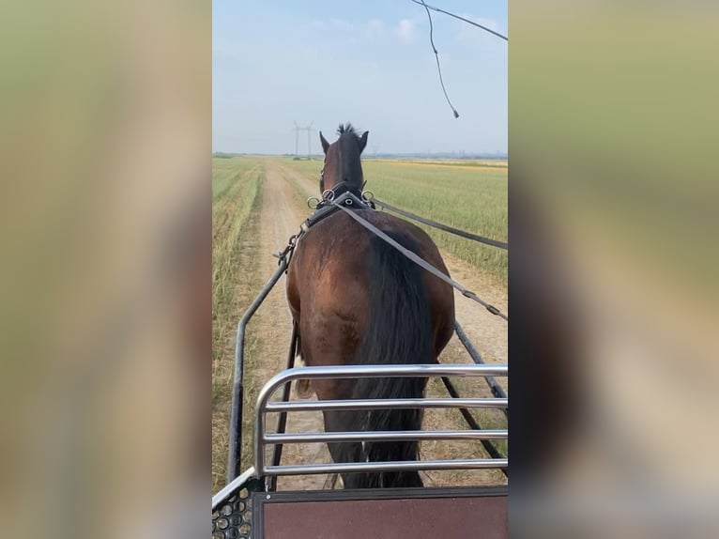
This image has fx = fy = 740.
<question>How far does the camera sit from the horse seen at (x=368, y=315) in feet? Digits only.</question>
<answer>11.0</answer>
